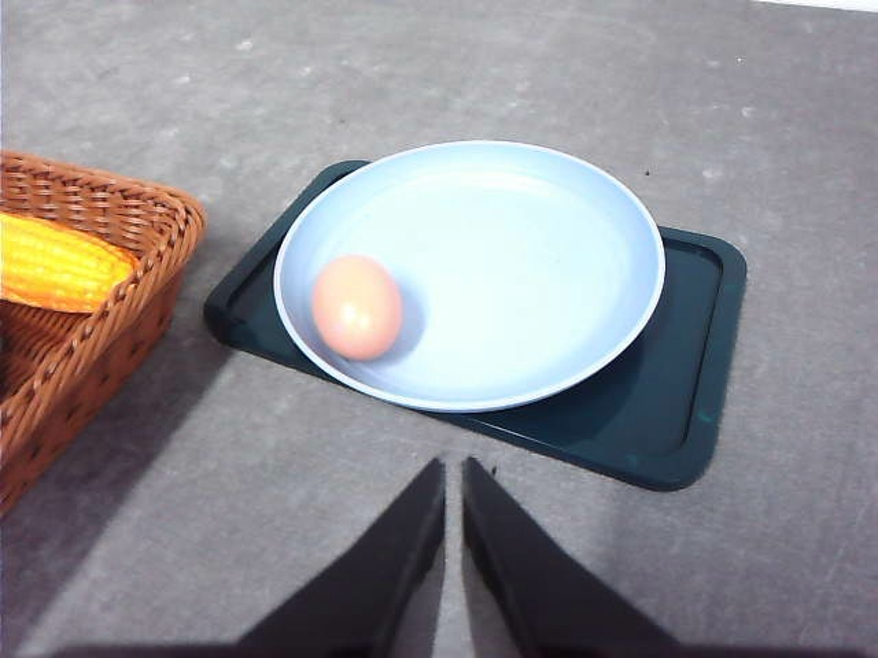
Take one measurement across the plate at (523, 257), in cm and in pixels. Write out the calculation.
True size ≈ 19.2 cm
Edge pixels: (276, 298), (663, 255)
Apparent size = √((663 - 276)² + (298 - 255)²) = 389 px
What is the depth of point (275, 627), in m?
0.068
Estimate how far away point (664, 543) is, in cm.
25.2
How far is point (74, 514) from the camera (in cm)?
26.8
